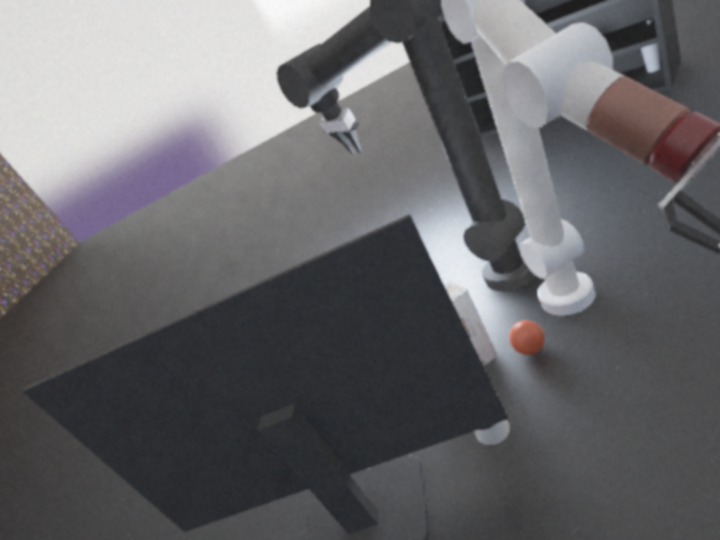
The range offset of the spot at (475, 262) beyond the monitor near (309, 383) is 24.8 in.
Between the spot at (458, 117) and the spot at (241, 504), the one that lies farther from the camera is the spot at (458, 117).
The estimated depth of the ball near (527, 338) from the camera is 35.0 in.
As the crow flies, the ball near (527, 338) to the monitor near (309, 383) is 17.5 in.
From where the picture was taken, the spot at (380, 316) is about 24.0 in away.
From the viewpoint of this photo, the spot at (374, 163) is 99.4 in away.
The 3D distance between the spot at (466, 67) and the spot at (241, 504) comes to 73.1 in.
